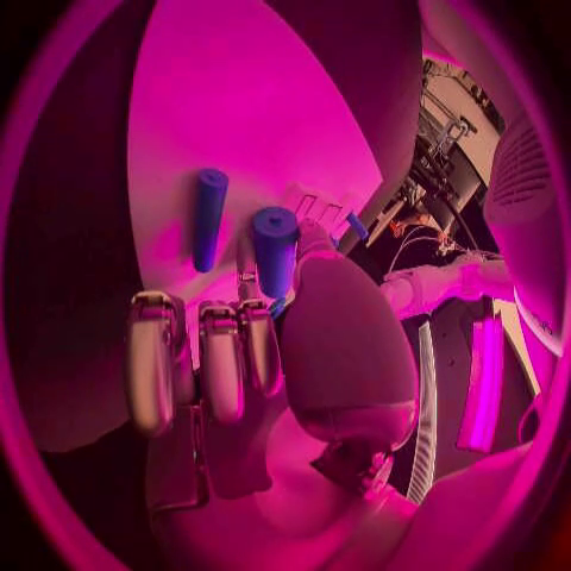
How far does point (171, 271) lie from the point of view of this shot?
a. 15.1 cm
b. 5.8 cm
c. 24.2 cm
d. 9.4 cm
d. 9.4 cm
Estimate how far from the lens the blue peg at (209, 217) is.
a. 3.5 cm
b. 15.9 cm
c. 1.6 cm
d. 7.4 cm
d. 7.4 cm
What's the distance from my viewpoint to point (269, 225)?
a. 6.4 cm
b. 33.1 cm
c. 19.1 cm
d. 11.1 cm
d. 11.1 cm
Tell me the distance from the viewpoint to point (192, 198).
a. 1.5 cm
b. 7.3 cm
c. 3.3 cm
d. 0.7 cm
b. 7.3 cm
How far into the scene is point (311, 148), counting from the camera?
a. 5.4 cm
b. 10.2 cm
b. 10.2 cm
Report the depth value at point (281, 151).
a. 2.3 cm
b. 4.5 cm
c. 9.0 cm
c. 9.0 cm
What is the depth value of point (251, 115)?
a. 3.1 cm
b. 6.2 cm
b. 6.2 cm
